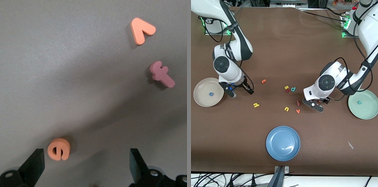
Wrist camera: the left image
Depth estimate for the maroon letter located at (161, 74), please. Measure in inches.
6.3 in
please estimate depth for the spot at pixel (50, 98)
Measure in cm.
17.0 cm
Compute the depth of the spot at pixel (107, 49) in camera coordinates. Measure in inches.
6.3 in
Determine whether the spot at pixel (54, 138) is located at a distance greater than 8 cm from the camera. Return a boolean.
true
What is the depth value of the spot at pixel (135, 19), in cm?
14.9 cm
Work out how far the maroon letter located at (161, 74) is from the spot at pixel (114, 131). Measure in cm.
8.4 cm
